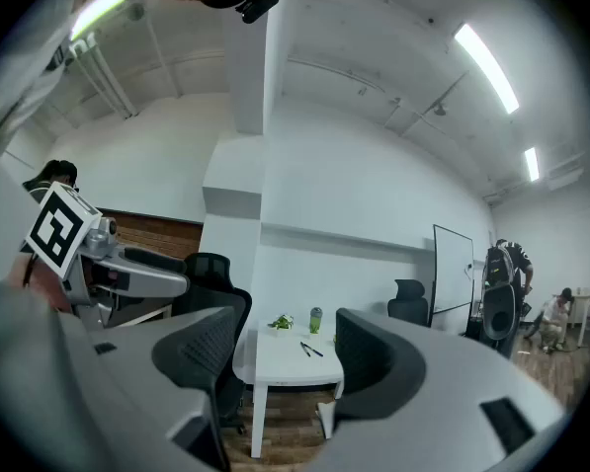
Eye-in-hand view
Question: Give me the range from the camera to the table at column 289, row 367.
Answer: ~49.8 cm

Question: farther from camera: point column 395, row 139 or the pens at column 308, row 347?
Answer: point column 395, row 139

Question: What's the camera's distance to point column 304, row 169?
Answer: ~120.1 cm

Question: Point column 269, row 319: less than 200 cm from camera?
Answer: yes

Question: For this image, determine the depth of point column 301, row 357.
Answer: ~58.3 cm

